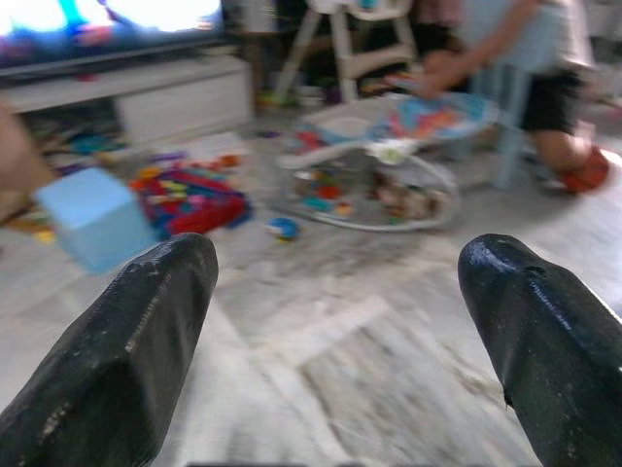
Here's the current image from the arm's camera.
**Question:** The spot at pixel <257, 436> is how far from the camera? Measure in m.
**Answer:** 0.796

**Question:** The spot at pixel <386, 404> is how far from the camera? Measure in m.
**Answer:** 0.836

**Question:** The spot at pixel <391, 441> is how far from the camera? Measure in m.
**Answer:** 0.782

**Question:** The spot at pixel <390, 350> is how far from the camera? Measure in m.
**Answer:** 0.929

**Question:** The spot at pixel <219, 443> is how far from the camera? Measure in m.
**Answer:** 0.785

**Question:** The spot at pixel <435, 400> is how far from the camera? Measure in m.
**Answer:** 0.846

